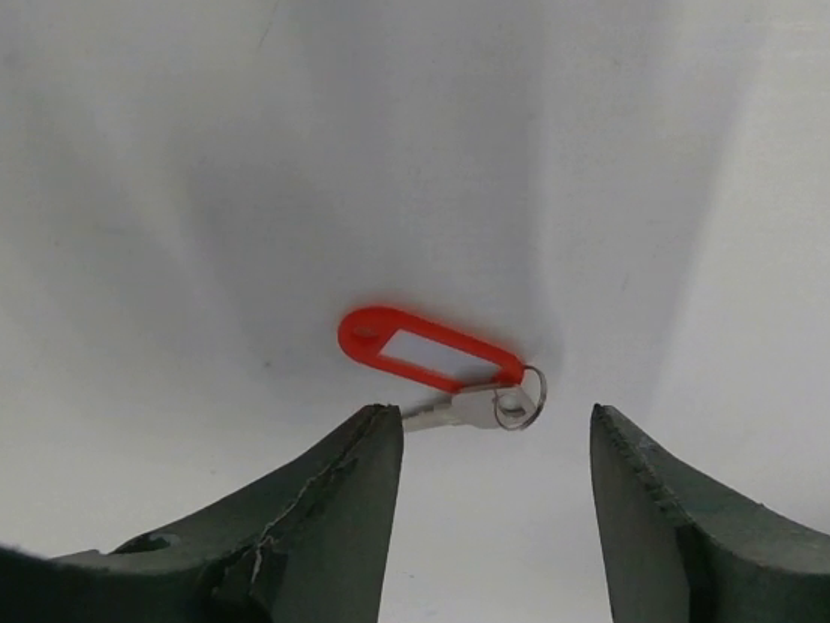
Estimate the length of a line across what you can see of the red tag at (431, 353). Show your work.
True size ≈ 4.8 cm
Opposite edges: (341, 323), (518, 383)
Apparent size = √((518 - 341)² + (383 - 323)²) = 187 px
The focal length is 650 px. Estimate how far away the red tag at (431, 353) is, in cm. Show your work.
Depth = focal length · true size / apparent size = 650 · 4.8 / 187 = 16.7 cm
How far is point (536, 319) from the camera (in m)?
0.157
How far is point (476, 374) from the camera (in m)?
0.172
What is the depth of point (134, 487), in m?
0.222
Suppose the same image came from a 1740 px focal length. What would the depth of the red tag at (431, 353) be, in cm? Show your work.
Depth = focal length · true size / apparent size = 1740 · 4.8 / 187 = 44.7 cm
